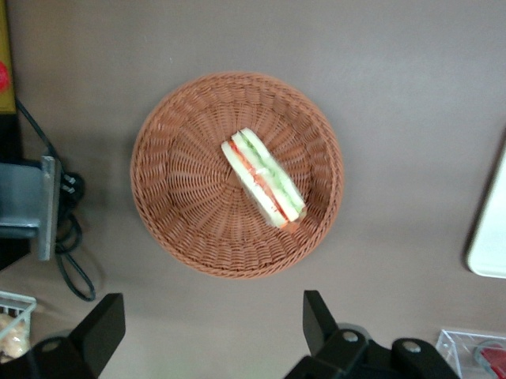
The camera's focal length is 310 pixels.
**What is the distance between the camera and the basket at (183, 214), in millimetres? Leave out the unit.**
482

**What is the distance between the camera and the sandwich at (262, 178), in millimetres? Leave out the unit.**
379

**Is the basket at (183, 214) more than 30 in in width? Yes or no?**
No

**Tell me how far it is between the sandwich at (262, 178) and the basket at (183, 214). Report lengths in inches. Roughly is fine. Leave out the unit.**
7

